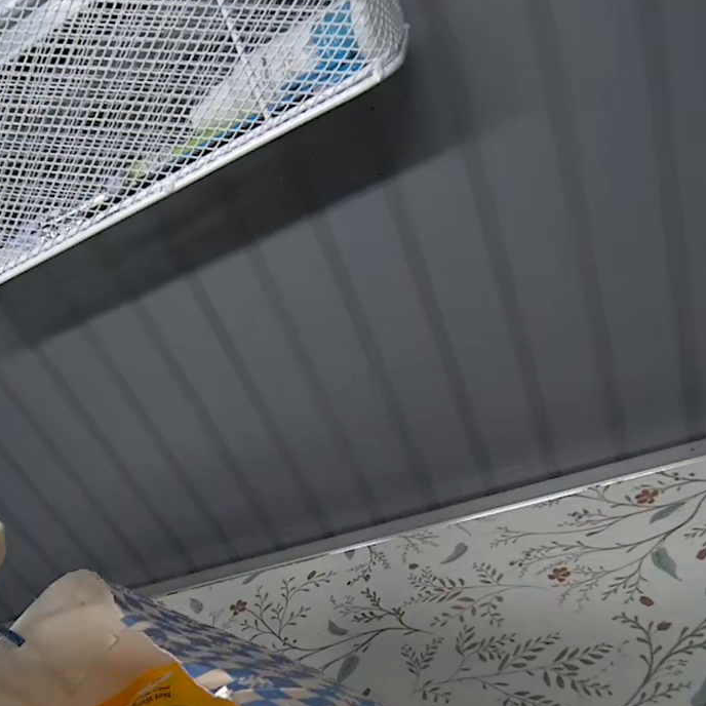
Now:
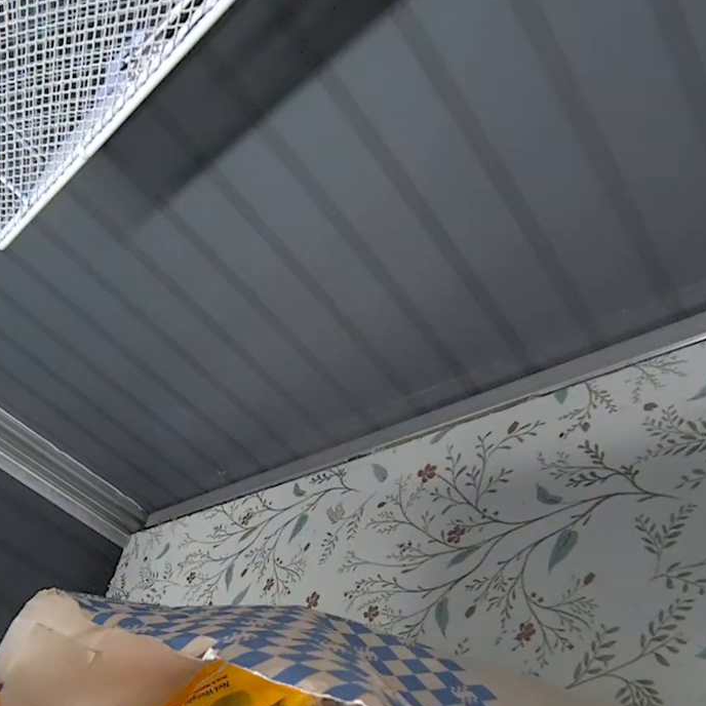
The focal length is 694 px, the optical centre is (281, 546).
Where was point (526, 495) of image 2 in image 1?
[320, 627]
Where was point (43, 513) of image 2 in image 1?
out of view
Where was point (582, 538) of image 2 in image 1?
[362, 661]
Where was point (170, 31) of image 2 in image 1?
[89, 213]
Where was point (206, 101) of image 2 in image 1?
[90, 273]
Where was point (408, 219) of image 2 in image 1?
[242, 397]
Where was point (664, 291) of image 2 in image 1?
[425, 486]
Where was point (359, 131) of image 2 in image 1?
[211, 324]
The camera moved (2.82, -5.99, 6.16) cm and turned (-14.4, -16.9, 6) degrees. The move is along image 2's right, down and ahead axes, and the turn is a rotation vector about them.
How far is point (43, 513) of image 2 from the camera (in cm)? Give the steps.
Same point in image 1: out of view, so can't triangulate
Depth by eye ≈ 92.0 cm
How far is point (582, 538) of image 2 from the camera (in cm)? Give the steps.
Same point in image 1: (362, 661)
Lens distortion: small, but non-square pixels can throw off triangulation
Depth by eye ≈ 46.1 cm
